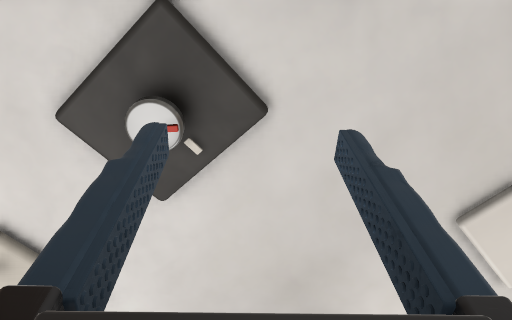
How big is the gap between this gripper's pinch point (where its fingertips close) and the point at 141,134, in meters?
0.052

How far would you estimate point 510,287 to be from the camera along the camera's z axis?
1.502ft

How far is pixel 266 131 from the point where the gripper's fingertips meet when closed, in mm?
193

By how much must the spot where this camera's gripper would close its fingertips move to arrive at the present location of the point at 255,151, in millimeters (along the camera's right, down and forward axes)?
(1, 0, 202)

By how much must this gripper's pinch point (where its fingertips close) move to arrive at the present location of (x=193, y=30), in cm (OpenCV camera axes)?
(-5.3, -10.3, 13.2)

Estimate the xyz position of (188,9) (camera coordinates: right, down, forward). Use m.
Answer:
(-0.059, -0.131, 0.303)

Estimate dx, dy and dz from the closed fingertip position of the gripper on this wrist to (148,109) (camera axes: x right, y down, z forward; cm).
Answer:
(-9.1, -3.4, 12.8)

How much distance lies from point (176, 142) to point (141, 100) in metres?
0.047

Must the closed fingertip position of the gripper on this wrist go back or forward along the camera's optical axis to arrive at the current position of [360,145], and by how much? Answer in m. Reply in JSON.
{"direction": "back", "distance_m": 0.019}

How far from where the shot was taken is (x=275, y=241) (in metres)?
0.429

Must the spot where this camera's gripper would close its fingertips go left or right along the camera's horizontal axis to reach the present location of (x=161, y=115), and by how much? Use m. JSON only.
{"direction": "left", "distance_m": 0.080}

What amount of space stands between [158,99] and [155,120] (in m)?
0.019

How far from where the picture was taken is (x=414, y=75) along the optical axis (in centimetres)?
33.6

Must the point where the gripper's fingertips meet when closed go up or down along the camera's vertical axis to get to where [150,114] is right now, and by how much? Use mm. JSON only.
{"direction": "up", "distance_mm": 30}

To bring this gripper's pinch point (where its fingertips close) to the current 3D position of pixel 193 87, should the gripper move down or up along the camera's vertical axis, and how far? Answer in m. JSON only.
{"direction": "up", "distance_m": 0.058}

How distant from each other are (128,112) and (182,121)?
4.6 centimetres

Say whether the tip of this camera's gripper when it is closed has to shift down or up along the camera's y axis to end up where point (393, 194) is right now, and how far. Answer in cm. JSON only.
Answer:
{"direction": "down", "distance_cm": 2.0}

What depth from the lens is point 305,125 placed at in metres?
0.357

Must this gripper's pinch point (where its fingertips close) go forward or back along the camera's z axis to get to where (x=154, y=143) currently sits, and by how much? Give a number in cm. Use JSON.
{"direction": "back", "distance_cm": 2.6}

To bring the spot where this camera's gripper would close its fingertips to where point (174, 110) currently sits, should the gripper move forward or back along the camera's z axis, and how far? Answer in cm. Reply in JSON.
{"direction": "forward", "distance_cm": 13.1}
